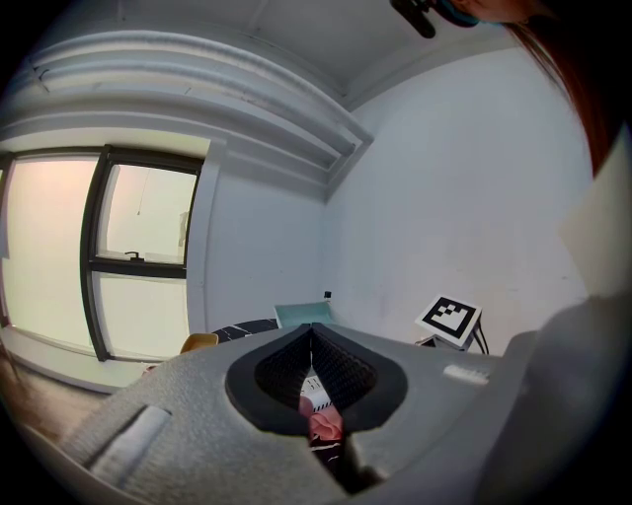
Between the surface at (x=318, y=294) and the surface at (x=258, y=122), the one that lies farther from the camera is the surface at (x=318, y=294).
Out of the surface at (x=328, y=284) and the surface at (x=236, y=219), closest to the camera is the surface at (x=236, y=219).
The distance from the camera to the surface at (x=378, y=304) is 88 cm.
